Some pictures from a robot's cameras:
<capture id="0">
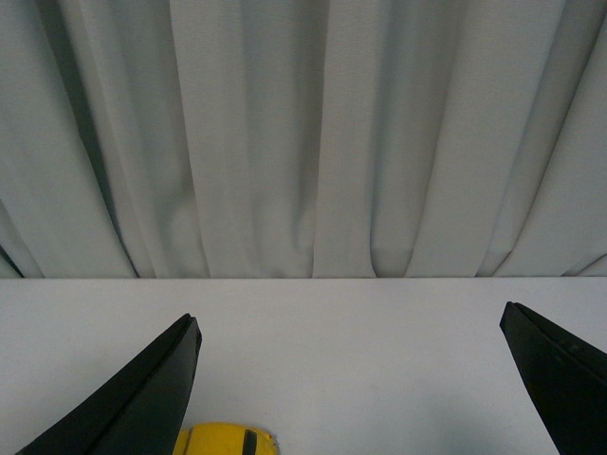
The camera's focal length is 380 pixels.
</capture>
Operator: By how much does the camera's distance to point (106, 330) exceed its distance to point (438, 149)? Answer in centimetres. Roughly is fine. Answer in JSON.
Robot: {"estimate_cm": 7}
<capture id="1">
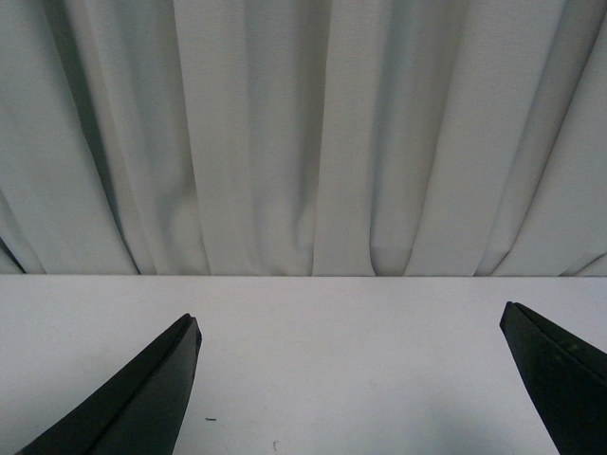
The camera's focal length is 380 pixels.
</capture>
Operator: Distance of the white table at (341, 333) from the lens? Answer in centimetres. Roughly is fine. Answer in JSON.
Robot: {"estimate_cm": 45}
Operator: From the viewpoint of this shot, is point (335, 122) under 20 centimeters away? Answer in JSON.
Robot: {"estimate": false}
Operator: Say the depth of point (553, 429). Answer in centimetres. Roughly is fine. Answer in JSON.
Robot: {"estimate_cm": 8}
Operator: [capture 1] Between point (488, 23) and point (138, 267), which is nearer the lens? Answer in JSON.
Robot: {"estimate": "point (488, 23)"}
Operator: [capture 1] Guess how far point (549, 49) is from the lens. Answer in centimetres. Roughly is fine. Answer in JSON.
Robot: {"estimate_cm": 33}
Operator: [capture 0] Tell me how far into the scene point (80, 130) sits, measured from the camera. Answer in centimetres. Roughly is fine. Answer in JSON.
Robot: {"estimate_cm": 42}
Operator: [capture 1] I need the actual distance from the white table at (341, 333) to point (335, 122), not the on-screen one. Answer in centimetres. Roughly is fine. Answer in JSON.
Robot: {"estimate_cm": 24}
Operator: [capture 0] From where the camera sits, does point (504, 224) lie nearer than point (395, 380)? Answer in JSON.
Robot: {"estimate": false}
